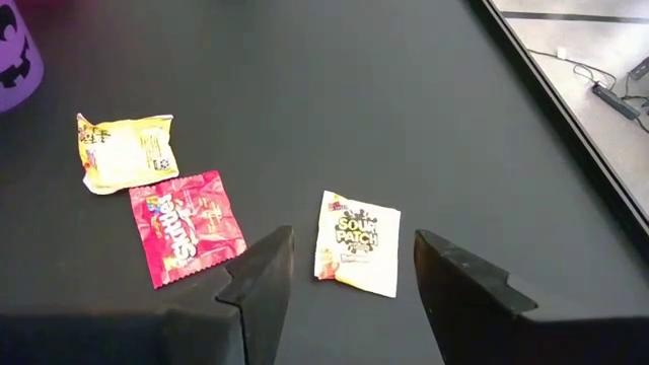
Q: Looking from the camera, where would a wedge on the Sour Patch packet @ <357, 246> stop it from drifting sideways into the yellow candy packet @ <125, 148>, left or right?
A: Left
Q: Suppose a robot drags the yellow candy packet @ <125, 148> a little to the right. Relative to the image, is that toward the centre or away from the centre?
A: Toward the centre
